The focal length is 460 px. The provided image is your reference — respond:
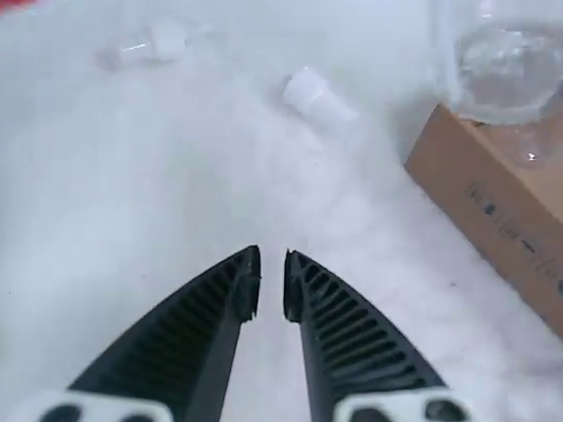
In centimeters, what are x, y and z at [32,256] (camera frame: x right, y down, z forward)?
(-11.7, 2.1, 21.7)

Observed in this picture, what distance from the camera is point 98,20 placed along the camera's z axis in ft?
1.001

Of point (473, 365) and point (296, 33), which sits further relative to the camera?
point (296, 33)

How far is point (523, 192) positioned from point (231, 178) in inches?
5.56

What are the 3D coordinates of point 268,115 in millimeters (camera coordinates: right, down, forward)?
(-8, -58, 274)

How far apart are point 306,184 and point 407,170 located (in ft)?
0.190

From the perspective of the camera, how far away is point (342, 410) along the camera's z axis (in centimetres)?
7.6

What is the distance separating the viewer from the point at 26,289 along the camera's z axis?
0.209 metres

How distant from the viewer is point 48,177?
0.240 m

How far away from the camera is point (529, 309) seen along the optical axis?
0.222m

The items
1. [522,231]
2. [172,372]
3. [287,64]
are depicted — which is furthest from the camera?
[287,64]

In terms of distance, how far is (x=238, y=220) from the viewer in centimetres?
23.6

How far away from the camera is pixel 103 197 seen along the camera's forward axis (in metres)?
0.236

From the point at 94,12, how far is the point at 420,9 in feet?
0.764

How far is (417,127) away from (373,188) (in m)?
0.056

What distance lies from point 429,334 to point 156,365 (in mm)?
157

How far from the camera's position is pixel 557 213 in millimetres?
185

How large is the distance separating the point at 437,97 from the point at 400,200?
0.286ft

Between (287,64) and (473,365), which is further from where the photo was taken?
(287,64)

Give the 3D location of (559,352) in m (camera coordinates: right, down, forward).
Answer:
(0.130, 0.066, 0.212)

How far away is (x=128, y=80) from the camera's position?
28.0 cm

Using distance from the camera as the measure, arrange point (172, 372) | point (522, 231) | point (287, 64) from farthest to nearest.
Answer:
1. point (287, 64)
2. point (522, 231)
3. point (172, 372)
